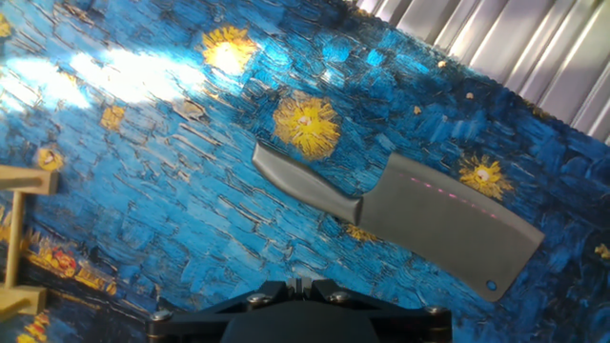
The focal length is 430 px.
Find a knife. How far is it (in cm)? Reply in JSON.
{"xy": [424, 212], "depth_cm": 41.8}
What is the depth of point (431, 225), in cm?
41.9
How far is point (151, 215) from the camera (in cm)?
41.4
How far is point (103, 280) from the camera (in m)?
0.416
